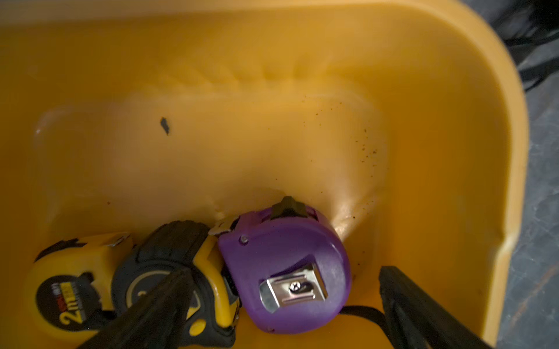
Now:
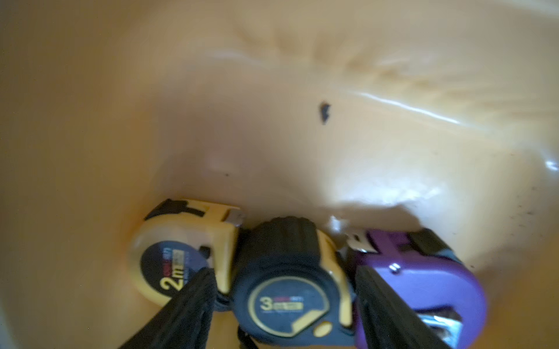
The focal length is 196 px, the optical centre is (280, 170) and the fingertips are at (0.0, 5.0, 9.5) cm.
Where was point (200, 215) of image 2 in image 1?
[81, 246]
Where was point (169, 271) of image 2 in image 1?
[63, 305]
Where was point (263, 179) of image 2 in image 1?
[140, 197]
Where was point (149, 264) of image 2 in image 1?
[44, 304]
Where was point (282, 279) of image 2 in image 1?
[146, 276]
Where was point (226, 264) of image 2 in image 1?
[109, 282]
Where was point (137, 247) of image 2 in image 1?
[30, 290]
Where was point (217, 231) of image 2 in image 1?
[92, 255]
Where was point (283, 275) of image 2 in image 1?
[144, 273]
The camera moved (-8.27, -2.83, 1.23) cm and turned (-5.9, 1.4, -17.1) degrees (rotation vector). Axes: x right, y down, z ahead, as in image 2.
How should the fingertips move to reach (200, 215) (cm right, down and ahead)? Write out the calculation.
Same point in image 1: (81, 246)
Lens distortion: small
With the camera's turn undone = (81, 246) rotated by (5.9, -1.4, 17.1) degrees = (64, 163)
Shift in x = 64 - 200 = -136 px
Pixels from centre = 64 - 280 = -216 px
Depth = (focal length * move right - pixels from centre * move ahead) / shift = (196 * (-8.27) - (-216) * 1.23) / (-136) = (-1620.92 - (-265.68)) / (-136) = -1355.24 / (-136) = 10.0 cm
Right of the camera: about -4.1 cm
Down from the camera: about 2.1 cm
From the fingertips = (right, down, depth) - fingertips = (-4.1, 2.1, 10.0) - (0.0, 5.0, 9.5) = (-4.1, -2.9, 0.5) cm
Between the fingers? no
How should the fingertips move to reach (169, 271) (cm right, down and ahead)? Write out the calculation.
Same point in image 1: (63, 305)
Lens distortion: small
With the camera's turn undone = (63, 305) rotated by (5.9, -1.4, 17.1) degrees = (36, 214)
Shift in x = 36 - 169 = -133 px
Pixels from centre = 36 - 280 = -244 px
Depth = (focal length * move right - pixels from centre * move ahead) / shift = (196 * (-8.27) - (-244) * 1.23) / (-133) = (-1620.92 - (-300.12)) / (-133) = -1320.8 / (-133) = 9.9 cm
Right of the camera: about -5.7 cm
Down from the camera: about 4.8 cm
From the fingertips = (right, down, depth) - fingertips = (-5.7, 4.8, 9.9) - (0.0, 5.0, 9.5) = (-5.7, -0.2, 0.4) cm
Between the fingers? no
